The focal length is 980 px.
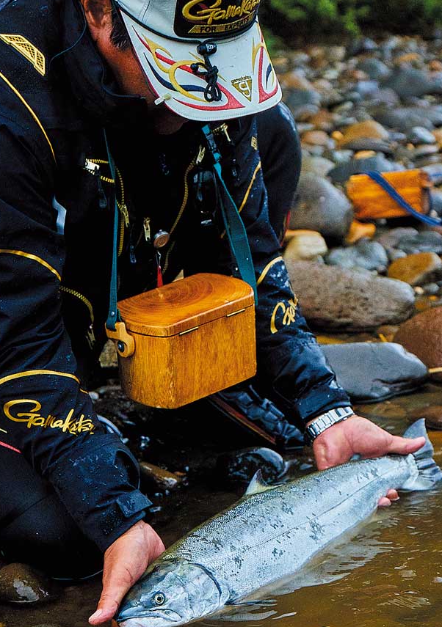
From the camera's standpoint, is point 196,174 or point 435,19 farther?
point 435,19

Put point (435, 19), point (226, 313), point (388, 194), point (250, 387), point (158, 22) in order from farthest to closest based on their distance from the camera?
point (435, 19)
point (388, 194)
point (250, 387)
point (226, 313)
point (158, 22)

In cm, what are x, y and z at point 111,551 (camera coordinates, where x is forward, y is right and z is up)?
(306, -34, -73)

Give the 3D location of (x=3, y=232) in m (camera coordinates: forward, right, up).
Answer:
(3.07, -0.68, 0.25)

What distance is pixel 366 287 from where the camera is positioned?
5.83 meters

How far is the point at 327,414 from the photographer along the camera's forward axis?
3.79 metres

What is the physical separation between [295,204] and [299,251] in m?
0.64

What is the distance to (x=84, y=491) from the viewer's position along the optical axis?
3.11m

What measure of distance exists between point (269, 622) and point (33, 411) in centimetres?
100

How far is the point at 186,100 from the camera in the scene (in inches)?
120

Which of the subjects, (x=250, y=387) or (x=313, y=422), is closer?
(x=313, y=422)

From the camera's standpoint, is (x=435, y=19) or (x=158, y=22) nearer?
(x=158, y=22)

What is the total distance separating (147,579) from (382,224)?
535 centimetres

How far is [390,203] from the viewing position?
7777mm

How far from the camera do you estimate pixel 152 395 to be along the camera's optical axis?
11.7ft

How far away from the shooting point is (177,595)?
297 cm

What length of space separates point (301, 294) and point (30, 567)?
9.05ft

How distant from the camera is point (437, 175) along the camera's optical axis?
843cm

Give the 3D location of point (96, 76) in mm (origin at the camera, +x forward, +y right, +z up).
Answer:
(3111, -396, 755)

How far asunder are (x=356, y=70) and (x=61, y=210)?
11071 millimetres

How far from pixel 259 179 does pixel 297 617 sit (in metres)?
1.78

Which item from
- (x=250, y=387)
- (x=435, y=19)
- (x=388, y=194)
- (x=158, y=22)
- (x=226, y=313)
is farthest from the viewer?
(x=435, y=19)

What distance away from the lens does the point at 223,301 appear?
3.60 meters
